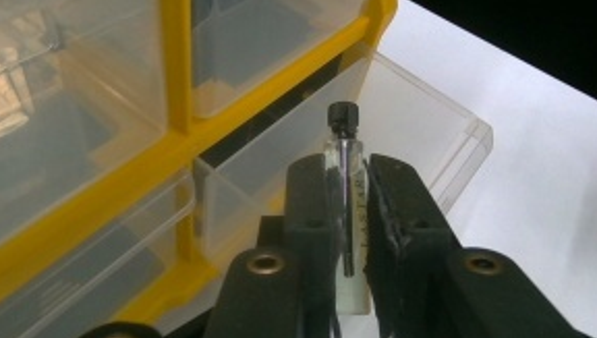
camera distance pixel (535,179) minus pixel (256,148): 155 millimeters
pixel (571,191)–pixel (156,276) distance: 310 millimeters
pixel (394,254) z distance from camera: 76 millimeters
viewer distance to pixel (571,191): 346 millimeters
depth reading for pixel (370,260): 88 millimeters
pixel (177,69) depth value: 136 millimeters
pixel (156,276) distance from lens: 222 millimeters
